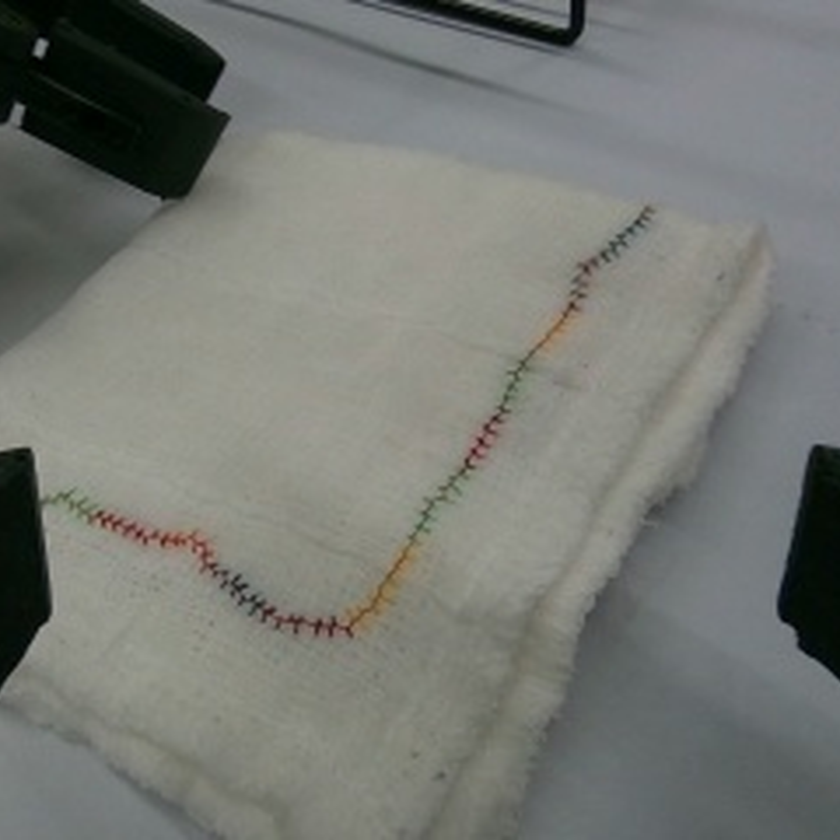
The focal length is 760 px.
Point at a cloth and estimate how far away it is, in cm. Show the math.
Pixel: (362, 404)
Edge pixels: (122, 768), (430, 159)
Apparent span = sqrt((430 - 122)**2 + (768 - 159)**2) = 682 px
Real span ~ 14.2 cm
Depth = focal length * real span / apparent span = 760 * 14.2 / 682 = 15.8 cm
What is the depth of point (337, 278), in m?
0.165
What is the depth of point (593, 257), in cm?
15.6
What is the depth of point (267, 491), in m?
0.140
